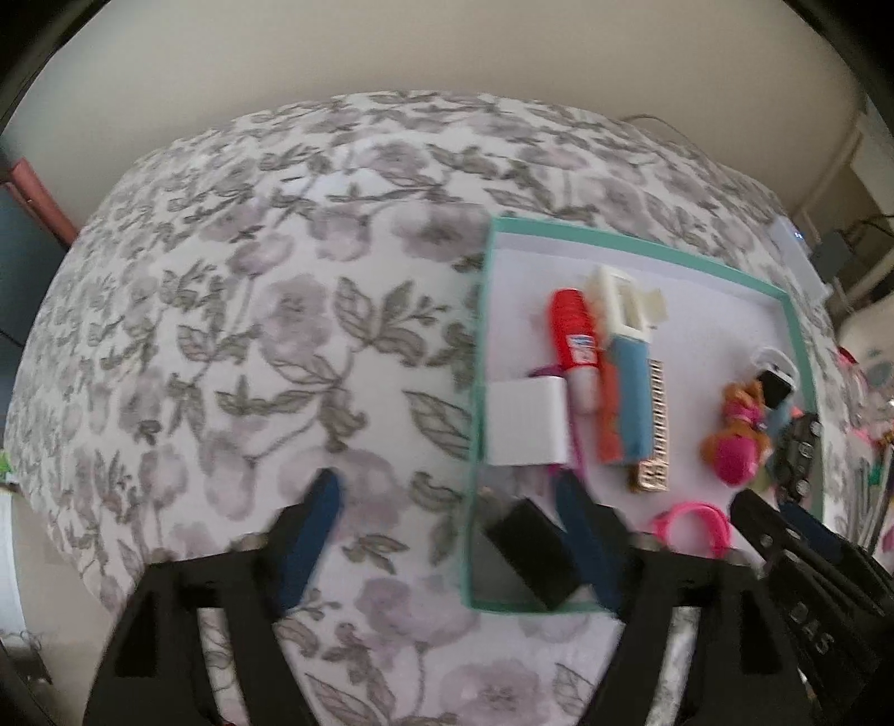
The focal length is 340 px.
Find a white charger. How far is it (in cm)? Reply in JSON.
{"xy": [526, 414], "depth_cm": 15.8}
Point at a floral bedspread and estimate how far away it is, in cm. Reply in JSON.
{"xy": [262, 311], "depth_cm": 22.6}
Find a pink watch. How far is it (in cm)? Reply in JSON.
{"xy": [718, 525], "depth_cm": 14.8}
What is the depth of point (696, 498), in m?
0.168
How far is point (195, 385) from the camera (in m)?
0.207
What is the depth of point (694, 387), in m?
0.191
